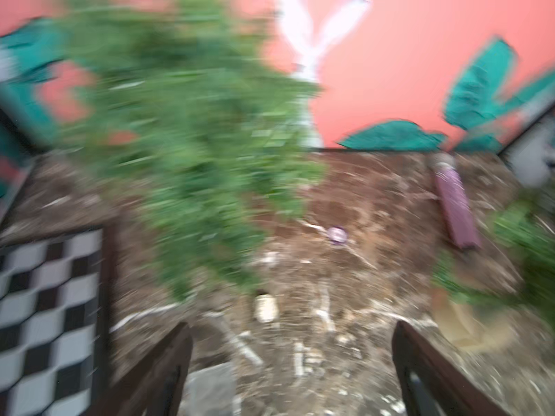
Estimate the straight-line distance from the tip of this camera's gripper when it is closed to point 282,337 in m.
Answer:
0.276

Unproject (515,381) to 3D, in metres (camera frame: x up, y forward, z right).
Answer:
(-0.251, 0.344, 0.368)

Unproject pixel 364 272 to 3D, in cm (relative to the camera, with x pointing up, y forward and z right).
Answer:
(-10.8, 41.1, 15.5)

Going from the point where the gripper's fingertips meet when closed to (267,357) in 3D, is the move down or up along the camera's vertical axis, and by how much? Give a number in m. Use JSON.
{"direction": "down", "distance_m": 0.145}

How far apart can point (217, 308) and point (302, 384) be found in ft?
0.499

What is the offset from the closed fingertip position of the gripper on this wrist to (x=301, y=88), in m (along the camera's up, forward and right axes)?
(0.131, 0.073, 0.013)

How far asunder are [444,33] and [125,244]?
0.675m

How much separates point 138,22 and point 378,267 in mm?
437

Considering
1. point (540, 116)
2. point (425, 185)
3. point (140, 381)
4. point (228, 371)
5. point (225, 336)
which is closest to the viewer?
point (140, 381)

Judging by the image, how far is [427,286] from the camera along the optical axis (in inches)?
16.19

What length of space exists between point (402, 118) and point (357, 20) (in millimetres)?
267

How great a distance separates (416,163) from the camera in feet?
1.934

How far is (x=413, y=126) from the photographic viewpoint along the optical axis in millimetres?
590

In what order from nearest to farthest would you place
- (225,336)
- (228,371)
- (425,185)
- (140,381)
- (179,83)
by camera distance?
1. (140,381)
2. (179,83)
3. (228,371)
4. (225,336)
5. (425,185)

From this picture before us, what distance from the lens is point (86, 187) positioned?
435 mm

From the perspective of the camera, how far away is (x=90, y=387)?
0.270 meters

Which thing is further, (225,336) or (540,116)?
(540,116)

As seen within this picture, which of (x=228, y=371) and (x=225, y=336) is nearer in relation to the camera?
(x=228, y=371)

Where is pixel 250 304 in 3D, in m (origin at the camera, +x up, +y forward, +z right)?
(-0.137, 0.361, -0.039)

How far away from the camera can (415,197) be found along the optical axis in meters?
0.524

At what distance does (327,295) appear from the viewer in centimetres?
38.1

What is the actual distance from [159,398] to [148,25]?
0.563 feet

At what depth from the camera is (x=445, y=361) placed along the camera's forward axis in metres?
0.069

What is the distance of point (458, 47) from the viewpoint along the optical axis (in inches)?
17.50

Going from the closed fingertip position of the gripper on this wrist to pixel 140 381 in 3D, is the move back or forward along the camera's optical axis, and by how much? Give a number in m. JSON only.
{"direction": "back", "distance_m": 0.027}

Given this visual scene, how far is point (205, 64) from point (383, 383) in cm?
41.1

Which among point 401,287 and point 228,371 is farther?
point 401,287
